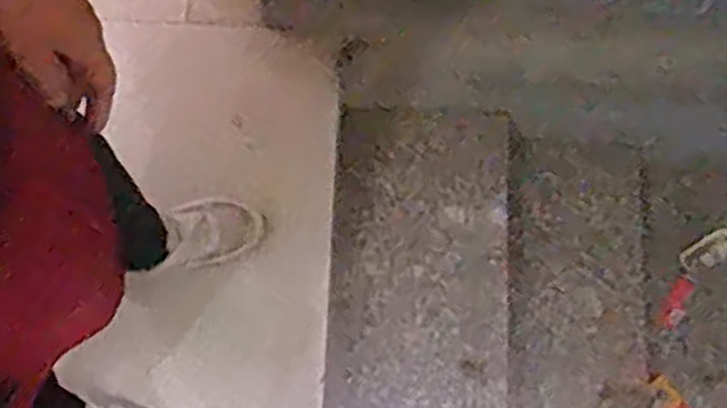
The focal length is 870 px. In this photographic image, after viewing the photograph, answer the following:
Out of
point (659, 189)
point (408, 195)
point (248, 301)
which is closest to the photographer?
point (248, 301)

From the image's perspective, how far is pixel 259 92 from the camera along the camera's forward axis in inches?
50.37

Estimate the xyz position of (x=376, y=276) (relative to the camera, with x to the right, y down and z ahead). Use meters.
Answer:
(0.019, 0.108, 1.298)

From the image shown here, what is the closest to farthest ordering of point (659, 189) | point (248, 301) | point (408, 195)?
point (248, 301), point (408, 195), point (659, 189)

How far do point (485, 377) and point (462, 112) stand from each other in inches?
15.78

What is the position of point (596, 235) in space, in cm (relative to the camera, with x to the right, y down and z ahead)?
(39.2, 5.3, 146.6)

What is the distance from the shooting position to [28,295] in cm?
52.1

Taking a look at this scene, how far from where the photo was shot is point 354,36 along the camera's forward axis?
1297 mm

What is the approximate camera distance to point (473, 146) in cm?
132.8

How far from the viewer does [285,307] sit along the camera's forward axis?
3.993 ft

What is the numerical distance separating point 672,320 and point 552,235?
11.31 inches

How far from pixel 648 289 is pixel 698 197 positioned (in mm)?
183

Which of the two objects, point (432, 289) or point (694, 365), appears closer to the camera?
point (432, 289)

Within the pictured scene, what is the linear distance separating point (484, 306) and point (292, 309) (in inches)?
11.36

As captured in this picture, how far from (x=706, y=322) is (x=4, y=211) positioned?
134.8cm

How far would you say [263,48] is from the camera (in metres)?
1.289

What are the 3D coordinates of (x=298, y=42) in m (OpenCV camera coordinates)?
(-0.096, -0.240, 1.294)

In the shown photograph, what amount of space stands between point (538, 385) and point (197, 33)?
2.478 ft

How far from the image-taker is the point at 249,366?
1.164 m

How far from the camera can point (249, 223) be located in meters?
1.152

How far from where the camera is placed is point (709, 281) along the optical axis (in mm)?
1558

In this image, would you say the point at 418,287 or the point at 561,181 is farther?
the point at 561,181
